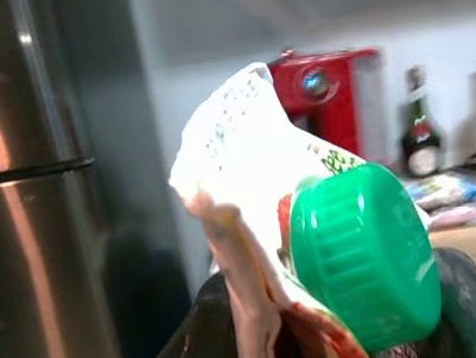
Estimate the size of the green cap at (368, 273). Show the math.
Physical size ≈ 2.5 cm
Edge pixels: (333, 176), (394, 344)
Size in pixels = √((394 - 333)² + (344 - 176)²) = 179 px
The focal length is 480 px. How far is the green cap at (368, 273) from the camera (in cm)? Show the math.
Depth = focal length · physical size / size in pixels = 480 · 2.5 / 179 = 6.7 cm
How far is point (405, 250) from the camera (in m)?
0.068
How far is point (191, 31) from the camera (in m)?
0.970
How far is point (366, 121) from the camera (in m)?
0.872
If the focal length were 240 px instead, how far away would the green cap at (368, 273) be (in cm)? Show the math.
Depth = focal length · physical size / size in pixels = 240 · 2.5 / 179 = 3.4 cm
